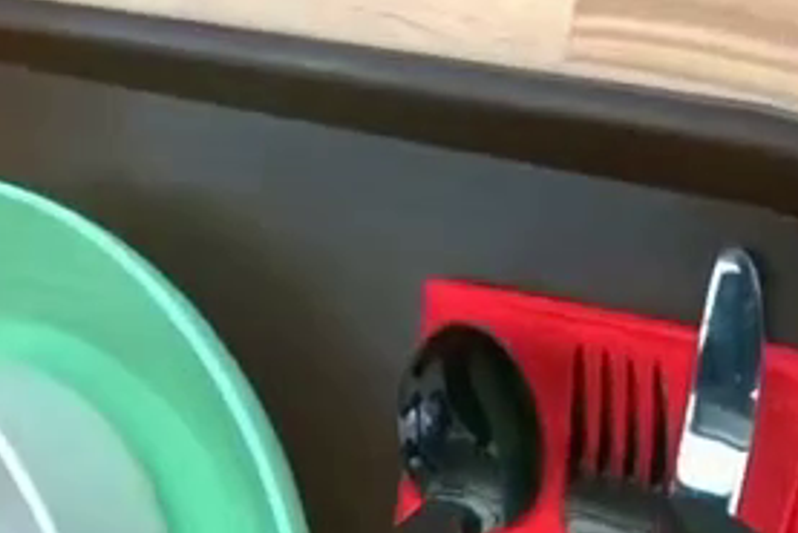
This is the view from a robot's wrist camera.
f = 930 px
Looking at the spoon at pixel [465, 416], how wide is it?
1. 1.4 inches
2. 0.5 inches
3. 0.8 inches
1
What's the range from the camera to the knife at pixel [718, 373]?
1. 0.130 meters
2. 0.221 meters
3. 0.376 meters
2
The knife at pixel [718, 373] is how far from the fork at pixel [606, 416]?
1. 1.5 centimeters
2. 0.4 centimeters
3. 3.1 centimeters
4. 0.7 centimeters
3
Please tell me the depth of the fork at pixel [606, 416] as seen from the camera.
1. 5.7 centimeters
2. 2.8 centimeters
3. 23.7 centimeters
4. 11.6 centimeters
3
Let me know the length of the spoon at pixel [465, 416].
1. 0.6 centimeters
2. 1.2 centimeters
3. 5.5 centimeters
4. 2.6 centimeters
3
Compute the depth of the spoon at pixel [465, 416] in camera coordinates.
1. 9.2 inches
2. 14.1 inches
1
